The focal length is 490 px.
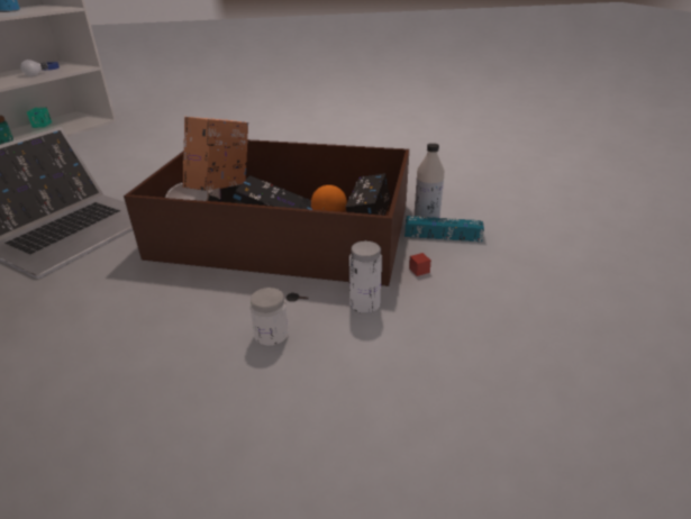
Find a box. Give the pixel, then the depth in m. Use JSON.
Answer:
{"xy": [214, 153], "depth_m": 1.122}

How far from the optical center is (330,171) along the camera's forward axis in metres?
1.394

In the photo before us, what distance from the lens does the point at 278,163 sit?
1.414 metres

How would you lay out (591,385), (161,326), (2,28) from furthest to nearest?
1. (2,28)
2. (161,326)
3. (591,385)

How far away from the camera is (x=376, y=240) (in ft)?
3.380

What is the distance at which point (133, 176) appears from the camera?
63.55 inches

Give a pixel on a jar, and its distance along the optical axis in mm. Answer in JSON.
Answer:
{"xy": [365, 276], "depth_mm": 953}

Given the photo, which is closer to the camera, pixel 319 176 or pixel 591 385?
pixel 591 385

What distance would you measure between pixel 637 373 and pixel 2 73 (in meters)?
2.308

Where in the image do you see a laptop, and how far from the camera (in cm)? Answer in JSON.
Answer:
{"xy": [46, 205], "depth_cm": 135.0}

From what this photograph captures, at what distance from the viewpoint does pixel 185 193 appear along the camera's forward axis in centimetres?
123.2

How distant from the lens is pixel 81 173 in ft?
4.711

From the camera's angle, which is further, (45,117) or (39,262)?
(45,117)

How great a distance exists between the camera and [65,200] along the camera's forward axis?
139.0 centimetres

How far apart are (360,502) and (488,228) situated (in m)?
0.833

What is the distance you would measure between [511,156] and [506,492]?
1299 millimetres

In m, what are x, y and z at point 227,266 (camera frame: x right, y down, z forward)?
(-0.275, 0.017, 1.147)

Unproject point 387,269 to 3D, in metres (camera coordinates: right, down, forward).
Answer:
(0.089, 0.020, 1.063)

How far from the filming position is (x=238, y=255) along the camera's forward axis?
3.685 ft

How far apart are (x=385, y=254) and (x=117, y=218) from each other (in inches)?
30.57
